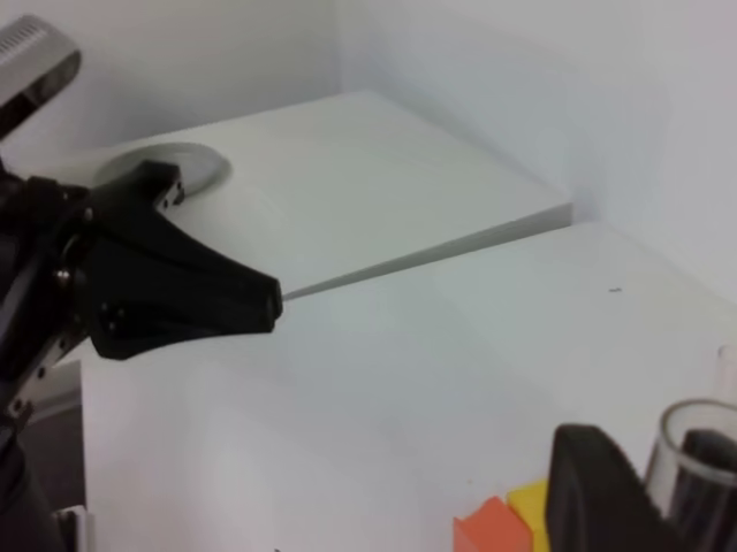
1. please estimate depth for the spot at (349, 358)
No need to be exact.
66 cm
2. am i right that the spot at (264, 455) is further from camera than the spot at (182, 294)
yes
3. whats closer to the camera the spot at (265, 213) or the spot at (639, 153)
the spot at (639, 153)
4. Work out whether the spot at (477, 24) or the spot at (114, 152) is the more distant one.
the spot at (114, 152)
5. The spot at (264, 455) and the spot at (182, 294): distance? No need to be exact.
31 cm
